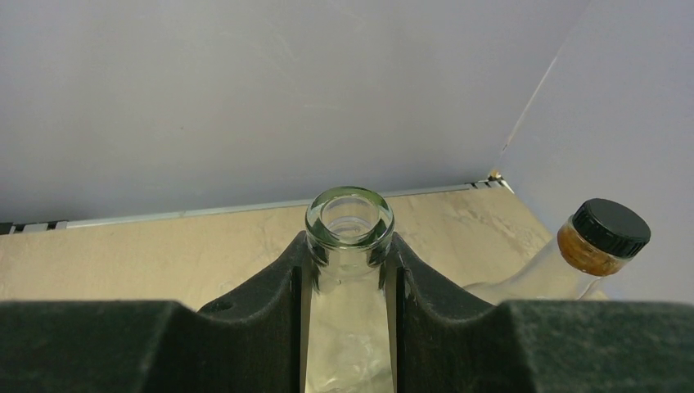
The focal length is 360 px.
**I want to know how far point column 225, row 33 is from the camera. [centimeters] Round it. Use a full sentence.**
The depth at point column 225, row 33 is 36 cm.

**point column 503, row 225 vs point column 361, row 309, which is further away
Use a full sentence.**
Between point column 361, row 309 and point column 503, row 225, the one that lies farther from the camera is point column 503, row 225.

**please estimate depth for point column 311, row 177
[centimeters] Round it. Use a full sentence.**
Along the camera's viewing axis, point column 311, row 177 is 53 cm out.

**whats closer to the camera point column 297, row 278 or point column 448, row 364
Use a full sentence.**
Looking at point column 297, row 278 and point column 448, row 364, what sits nearer the lens is point column 448, row 364.

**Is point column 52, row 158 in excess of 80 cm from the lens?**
No

